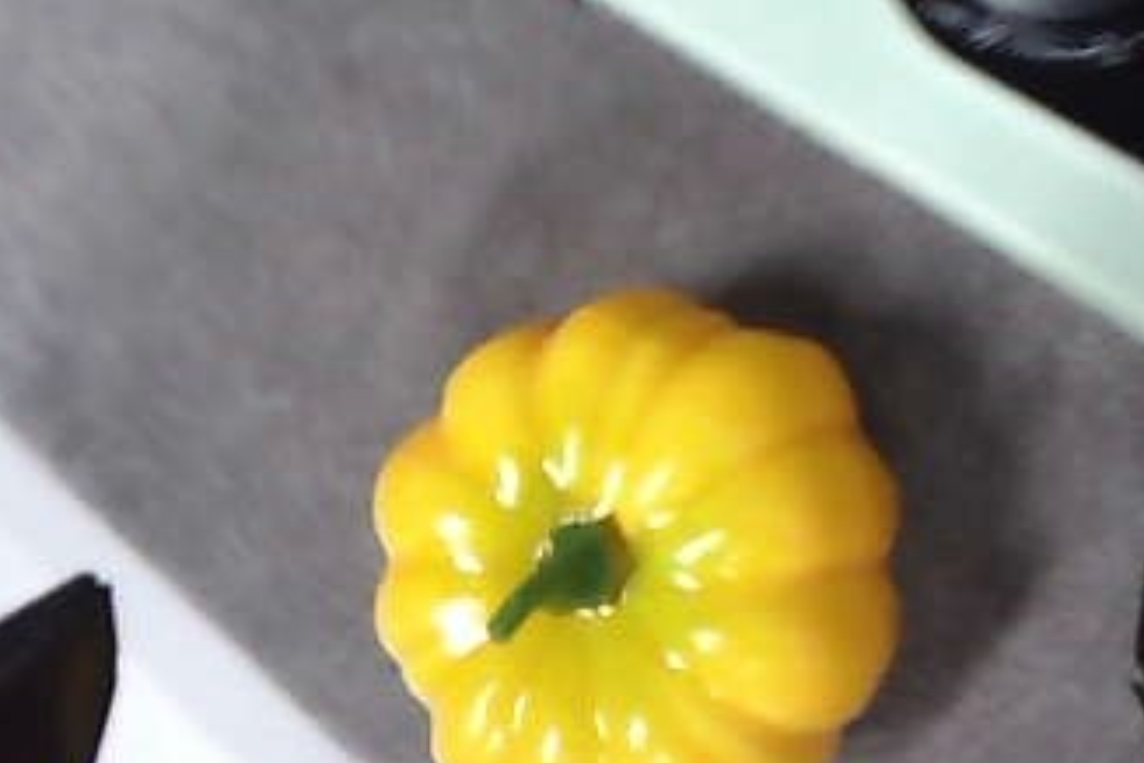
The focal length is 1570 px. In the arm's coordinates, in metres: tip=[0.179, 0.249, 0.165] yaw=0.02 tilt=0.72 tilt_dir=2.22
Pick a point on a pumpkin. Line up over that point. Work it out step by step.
Pumpkin: pixel (634, 568)
Where the gripper would land: (1044, 593)
Offset right in the picture ≈ -0.046 m
Offset up in the picture ≈ 0.003 m
Picture right, in the arm's axes = (cos(yaw), sin(yaw)) = (cos(0.02), sin(0.02)) = (1.000, 0.020)
Picture up, in the arm's axes = (-sin(yaw), cos(yaw)) = (-0.020, 1.000)
Move = offset right × picture right + offset up × picture up = -0.046 × (1.000, 0.020) + 0.003 × (-0.020, 1.000) = (-0.046, 0.002) m
Target = tip + move = (0.179, 0.249) + (-0.046, 0.002) = (0.133, 0.251) m
Length of the move = √((-0.046)² + 0.002²) = 0.046 m
Lined up already (within 0.02 m)? 0.046 ≥ 0.02, so no
